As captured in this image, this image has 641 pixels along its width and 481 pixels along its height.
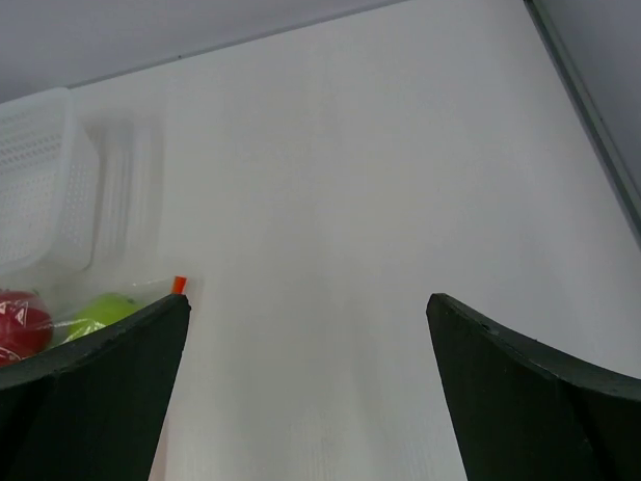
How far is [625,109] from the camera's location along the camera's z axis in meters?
0.44

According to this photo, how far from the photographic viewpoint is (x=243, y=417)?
0.41m

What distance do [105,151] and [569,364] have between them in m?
0.67

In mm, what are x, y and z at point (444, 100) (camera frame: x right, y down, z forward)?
(157, -178, 520)

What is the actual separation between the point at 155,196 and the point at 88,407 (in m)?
0.52

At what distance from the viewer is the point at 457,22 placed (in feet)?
1.87

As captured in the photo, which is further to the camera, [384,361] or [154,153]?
[154,153]

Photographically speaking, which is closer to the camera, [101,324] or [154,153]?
[101,324]

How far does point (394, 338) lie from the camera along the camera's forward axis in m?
0.41

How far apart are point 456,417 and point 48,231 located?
46.6 centimetres

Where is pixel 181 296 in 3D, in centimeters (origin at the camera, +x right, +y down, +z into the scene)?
(-4.9, 2.0, 14.4)

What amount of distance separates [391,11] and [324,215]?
0.35 meters

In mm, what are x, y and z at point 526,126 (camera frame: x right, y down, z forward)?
(242, -134, 479)

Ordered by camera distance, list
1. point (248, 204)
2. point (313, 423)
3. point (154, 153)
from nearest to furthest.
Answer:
point (313, 423) → point (248, 204) → point (154, 153)

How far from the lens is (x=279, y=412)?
0.41 metres

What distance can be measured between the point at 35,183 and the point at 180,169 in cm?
24.4

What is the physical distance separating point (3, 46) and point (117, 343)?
80.1cm

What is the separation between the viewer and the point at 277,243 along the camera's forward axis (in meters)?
0.48

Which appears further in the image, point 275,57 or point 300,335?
point 275,57

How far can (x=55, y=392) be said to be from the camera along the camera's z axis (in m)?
0.07

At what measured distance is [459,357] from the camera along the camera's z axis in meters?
0.12

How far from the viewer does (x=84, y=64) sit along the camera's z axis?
692 mm

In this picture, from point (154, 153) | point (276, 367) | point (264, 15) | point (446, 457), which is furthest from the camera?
point (264, 15)
